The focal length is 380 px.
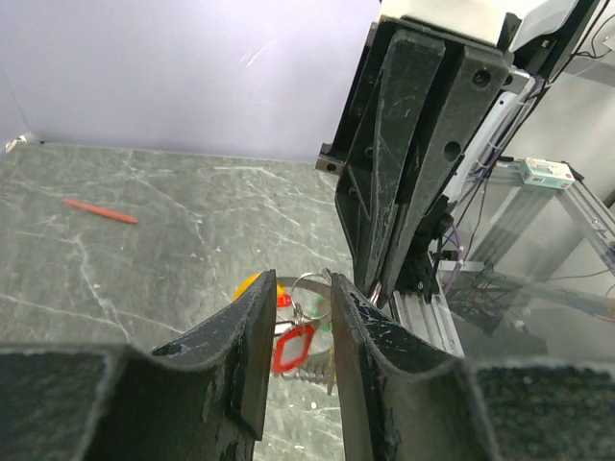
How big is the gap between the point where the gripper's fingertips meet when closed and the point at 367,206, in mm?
63

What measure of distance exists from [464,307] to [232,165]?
0.693m

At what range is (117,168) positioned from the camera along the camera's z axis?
0.740 m

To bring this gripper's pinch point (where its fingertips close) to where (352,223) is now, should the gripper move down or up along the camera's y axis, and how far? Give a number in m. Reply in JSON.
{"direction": "up", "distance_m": 0.024}

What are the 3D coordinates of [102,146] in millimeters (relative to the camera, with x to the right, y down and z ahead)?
(-451, -191, 824)

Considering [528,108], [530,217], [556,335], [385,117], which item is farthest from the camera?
[530,217]

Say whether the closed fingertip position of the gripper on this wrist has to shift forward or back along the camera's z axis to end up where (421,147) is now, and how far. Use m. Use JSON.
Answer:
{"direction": "forward", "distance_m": 0.028}

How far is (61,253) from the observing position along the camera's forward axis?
58.9 centimetres

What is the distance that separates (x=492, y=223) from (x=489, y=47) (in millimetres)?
974

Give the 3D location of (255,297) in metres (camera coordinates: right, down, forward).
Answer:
(-0.015, 0.019, 0.112)

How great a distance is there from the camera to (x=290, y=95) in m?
0.771

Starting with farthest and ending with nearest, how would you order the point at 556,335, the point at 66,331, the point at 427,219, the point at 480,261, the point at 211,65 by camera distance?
1. the point at 480,261
2. the point at 556,335
3. the point at 211,65
4. the point at 427,219
5. the point at 66,331

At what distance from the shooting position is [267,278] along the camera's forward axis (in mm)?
135

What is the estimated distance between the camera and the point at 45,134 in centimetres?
80.0

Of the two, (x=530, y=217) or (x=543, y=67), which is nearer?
(x=543, y=67)

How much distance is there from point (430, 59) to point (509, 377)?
0.524ft

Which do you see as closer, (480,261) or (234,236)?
(234,236)

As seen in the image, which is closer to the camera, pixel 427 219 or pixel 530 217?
pixel 427 219

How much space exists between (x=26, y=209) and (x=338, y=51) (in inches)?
24.66

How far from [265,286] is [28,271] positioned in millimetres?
598

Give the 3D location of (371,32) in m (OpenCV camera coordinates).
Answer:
(0.030, -0.095, 0.176)

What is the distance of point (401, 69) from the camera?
164mm

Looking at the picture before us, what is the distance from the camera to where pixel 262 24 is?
0.669 metres

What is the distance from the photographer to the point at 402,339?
83 millimetres

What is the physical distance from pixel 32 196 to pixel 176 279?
0.325 metres

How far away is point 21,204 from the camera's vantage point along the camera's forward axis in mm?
645

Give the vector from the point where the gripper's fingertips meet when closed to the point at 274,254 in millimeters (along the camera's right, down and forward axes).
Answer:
(-57, 17, 499)
